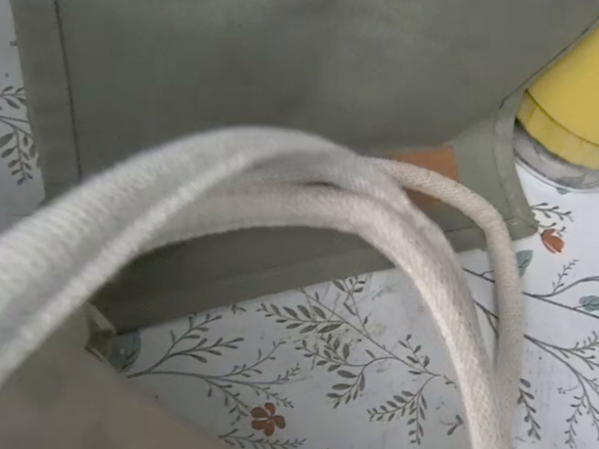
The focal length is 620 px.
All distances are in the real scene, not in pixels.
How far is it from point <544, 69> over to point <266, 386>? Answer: approx. 8.1 in
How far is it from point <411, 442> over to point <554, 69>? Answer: approx. 7.9 in
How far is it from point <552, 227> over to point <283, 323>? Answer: approx. 7.2 in
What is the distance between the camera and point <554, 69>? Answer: approx. 12.9 in
